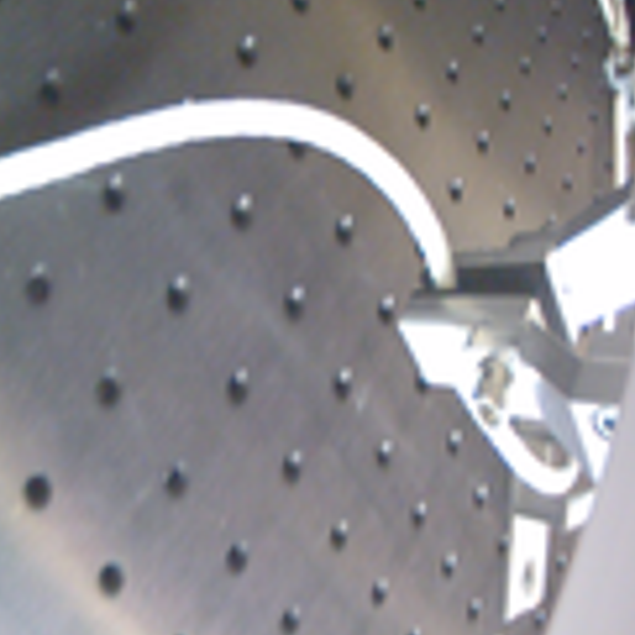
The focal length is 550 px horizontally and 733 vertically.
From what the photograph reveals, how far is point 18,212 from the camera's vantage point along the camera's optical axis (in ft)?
0.362

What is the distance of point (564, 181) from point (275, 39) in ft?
0.544

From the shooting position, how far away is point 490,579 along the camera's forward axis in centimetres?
20.8

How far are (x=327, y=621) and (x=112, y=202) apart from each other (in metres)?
0.110

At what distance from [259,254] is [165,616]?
0.249 ft

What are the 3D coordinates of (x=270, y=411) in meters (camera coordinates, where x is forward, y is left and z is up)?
(0.149, 0.013, -0.019)

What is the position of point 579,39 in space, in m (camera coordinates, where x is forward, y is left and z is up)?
(0.266, -0.144, 0.114)

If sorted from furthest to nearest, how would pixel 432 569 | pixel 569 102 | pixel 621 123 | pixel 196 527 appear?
pixel 621 123 > pixel 569 102 > pixel 432 569 > pixel 196 527

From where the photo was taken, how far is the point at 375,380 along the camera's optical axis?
0.171 meters

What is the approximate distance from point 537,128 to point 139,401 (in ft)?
0.642

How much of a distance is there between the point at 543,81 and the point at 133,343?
0.208 metres

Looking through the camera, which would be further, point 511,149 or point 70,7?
point 511,149

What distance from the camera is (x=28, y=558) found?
11.0 centimetres

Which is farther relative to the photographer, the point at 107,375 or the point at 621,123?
the point at 621,123

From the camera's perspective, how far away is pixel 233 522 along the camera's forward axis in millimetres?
141

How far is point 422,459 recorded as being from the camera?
0.184 metres

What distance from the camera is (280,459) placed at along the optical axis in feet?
0.493

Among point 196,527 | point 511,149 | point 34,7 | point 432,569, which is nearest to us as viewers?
point 34,7

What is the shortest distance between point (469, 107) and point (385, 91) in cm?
4.5

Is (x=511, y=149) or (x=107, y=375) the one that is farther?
(x=511, y=149)

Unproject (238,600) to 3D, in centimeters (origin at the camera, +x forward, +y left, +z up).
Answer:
(14.2, 2.1, -5.8)

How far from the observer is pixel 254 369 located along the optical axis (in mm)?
146

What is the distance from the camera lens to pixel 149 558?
127mm
